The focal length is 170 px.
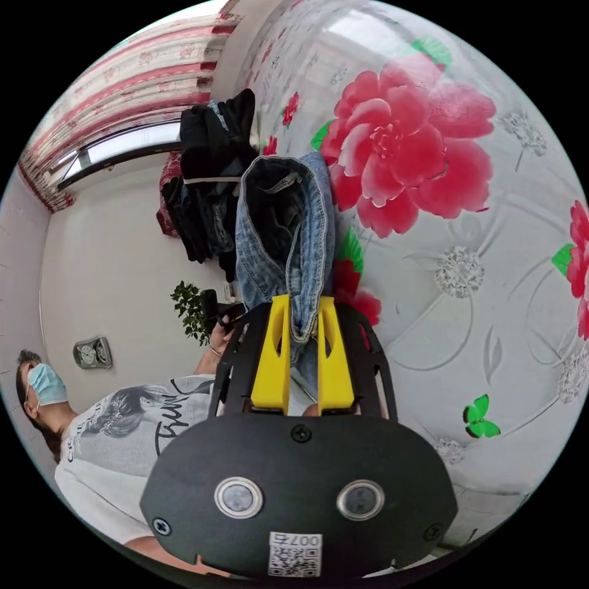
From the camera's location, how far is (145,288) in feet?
3.58

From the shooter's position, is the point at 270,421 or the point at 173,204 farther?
the point at 173,204

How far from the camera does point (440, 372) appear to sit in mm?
89

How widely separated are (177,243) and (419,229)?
64.35 inches

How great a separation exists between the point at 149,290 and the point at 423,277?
163.4cm

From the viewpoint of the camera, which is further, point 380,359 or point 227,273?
point 227,273

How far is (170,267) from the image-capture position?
3.940ft

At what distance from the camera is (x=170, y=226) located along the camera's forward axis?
1107 mm

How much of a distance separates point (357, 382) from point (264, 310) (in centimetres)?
6.6

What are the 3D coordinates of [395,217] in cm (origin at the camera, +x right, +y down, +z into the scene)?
(7.6, -6.3, 10.8)

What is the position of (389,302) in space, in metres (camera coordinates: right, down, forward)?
(0.077, 0.001, 0.128)

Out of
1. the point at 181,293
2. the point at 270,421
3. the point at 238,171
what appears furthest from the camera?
the point at 181,293

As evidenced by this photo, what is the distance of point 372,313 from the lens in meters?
0.15

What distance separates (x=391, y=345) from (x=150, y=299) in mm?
1597

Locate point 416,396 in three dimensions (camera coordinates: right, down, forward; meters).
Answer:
(0.099, 0.077, 0.106)

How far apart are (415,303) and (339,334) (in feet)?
0.23

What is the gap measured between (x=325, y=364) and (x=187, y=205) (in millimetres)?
718

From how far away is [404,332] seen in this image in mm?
118

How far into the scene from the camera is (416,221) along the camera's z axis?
0.09 meters

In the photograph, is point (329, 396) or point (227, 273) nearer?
point (329, 396)

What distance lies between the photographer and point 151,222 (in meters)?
1.10

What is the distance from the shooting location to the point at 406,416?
0.371 ft

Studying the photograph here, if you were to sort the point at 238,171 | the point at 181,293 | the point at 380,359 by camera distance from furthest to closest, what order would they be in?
the point at 181,293 → the point at 238,171 → the point at 380,359
